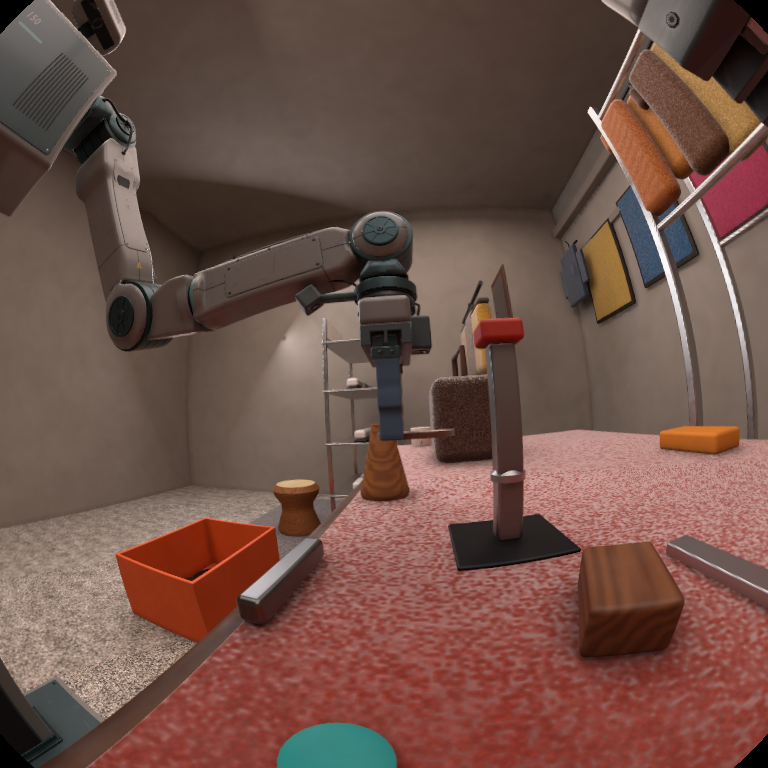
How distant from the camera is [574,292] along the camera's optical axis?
3.139 meters

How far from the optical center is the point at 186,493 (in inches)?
128.27

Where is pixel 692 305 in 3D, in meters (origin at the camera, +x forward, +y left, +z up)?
(1.462, -2.289, 0.582)

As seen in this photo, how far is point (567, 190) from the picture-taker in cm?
297.1

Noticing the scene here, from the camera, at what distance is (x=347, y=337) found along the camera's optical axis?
3691 mm

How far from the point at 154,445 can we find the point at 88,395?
1161 mm

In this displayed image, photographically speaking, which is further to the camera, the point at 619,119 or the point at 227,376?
the point at 227,376

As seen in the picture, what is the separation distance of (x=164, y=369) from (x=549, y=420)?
4.889 metres

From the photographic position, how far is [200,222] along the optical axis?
3.396 metres

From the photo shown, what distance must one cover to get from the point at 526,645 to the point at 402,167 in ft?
12.487

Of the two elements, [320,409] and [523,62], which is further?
[320,409]

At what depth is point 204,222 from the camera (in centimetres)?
341.9

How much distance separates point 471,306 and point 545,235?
8.501 ft

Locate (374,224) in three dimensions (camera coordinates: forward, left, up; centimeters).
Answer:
(31.1, 1.0, 17.4)

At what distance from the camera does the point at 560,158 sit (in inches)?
98.83

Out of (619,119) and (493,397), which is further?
(619,119)

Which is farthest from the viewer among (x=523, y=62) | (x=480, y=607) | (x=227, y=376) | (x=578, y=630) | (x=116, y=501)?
(x=227, y=376)

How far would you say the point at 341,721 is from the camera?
0.087 m

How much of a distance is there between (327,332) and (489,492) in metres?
2.282

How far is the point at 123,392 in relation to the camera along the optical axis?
2.707m

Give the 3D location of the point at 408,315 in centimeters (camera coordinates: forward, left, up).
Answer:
(27.8, -2.2, 6.2)

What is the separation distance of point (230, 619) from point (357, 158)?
365.7 cm

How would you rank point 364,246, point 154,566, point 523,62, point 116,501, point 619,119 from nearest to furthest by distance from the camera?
point 364,246 < point 619,119 < point 154,566 < point 523,62 < point 116,501
